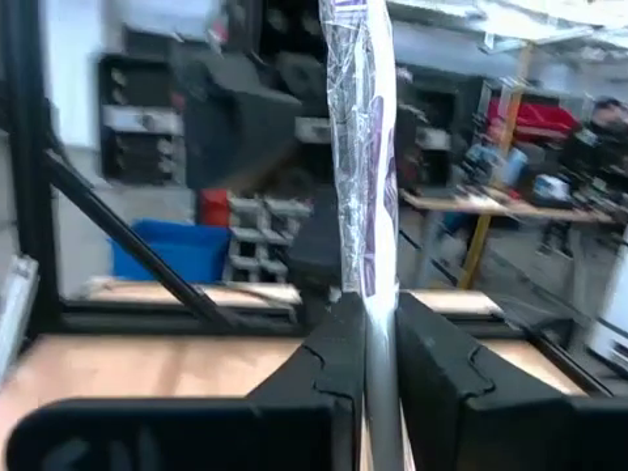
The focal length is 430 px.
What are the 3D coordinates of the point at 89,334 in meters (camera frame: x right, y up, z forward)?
(-0.301, -0.133, 0.578)

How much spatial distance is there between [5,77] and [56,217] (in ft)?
0.540

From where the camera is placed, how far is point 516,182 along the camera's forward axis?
2751 millimetres

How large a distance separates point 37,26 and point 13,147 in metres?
0.134

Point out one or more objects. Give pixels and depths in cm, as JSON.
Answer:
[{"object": "table", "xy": [531, 211], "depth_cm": 238.8}]

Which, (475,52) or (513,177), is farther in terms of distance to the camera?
(475,52)

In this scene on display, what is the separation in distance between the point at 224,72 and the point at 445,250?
3.429m

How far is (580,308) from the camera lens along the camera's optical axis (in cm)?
269.8

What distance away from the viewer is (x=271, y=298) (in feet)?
2.309

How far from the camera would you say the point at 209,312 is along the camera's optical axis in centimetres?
59.9

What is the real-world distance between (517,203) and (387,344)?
2.676m

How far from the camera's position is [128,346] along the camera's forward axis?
0.563m

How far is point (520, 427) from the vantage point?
43 mm

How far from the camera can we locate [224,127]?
182 mm

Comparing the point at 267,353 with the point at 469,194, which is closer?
the point at 267,353

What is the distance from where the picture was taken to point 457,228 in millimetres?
2982

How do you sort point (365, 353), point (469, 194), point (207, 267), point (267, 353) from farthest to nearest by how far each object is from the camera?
point (469, 194)
point (207, 267)
point (267, 353)
point (365, 353)

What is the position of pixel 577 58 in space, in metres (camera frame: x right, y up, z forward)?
(2.642, 1.777, 4.087)
